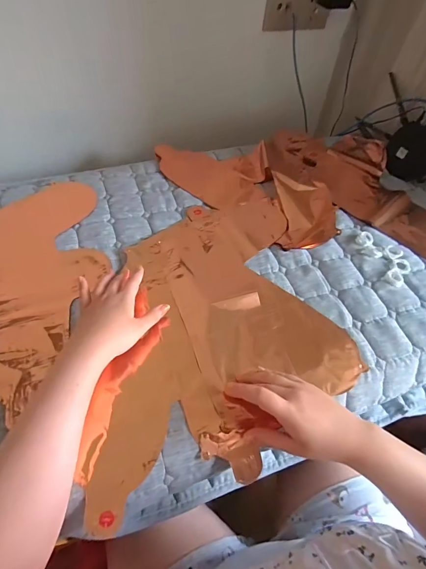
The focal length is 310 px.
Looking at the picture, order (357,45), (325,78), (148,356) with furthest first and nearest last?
(325,78) → (357,45) → (148,356)

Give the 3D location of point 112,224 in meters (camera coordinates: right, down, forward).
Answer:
(-0.187, -0.111, 0.584)

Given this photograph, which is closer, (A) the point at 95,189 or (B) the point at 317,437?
(B) the point at 317,437

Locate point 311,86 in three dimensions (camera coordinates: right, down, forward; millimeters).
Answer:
(293, -588, 935)

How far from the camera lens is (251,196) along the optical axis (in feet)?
2.113

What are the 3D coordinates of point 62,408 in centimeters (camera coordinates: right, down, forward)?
(-16.9, 13.9, 35.2)

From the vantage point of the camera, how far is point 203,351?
46.6cm

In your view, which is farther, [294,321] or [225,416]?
[294,321]

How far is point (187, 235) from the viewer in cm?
57.7

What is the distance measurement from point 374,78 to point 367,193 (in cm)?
30.4

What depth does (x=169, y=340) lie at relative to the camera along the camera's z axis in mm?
471

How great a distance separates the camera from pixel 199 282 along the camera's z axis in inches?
20.58

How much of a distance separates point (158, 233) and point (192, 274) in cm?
11.2

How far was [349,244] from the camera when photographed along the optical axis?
0.576 meters

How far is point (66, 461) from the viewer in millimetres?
344

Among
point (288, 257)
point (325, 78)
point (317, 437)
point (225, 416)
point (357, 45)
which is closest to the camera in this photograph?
point (317, 437)

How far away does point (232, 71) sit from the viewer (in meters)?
0.789

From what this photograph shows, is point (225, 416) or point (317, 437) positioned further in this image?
point (225, 416)

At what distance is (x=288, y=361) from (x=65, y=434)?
0.294 metres

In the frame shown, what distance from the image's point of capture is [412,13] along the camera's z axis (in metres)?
0.638

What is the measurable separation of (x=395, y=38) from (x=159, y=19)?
1.743 feet

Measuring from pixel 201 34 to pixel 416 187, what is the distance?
0.603 m

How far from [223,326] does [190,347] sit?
0.059 metres
